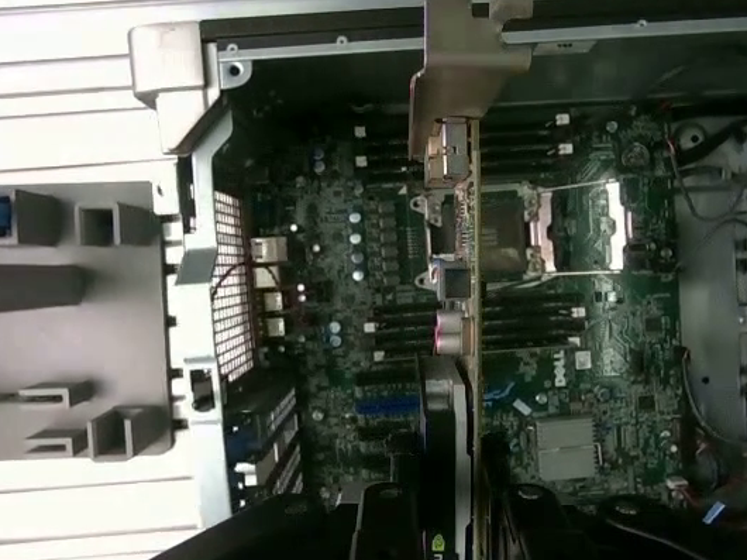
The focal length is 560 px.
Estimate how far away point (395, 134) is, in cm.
39.7
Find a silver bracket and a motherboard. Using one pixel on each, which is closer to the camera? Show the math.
Silver bracket: pixel (174, 68), depth: about 24.9 cm
Motherboard: pixel (575, 233), depth: about 40.5 cm
Comparison: 24.9 < 40.5
Closer: silver bracket
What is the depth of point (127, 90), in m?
0.41
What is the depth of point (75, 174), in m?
0.41
